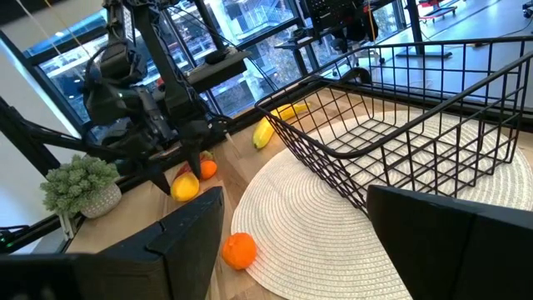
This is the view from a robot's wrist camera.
Input: Guess how far the orange seen at [239, 250] is from the lens.
Output: 31.3 centimeters
Input: Between the orange seen at [239, 250] and the yellow banana seen at [263, 132], what's the distance?
Output: 33.2 centimeters
Input: i need the depth for the yellow banana
Output: 60.5 centimeters
Input: how wide the orange seen at [239, 250] is?
Output: 4.0 centimeters
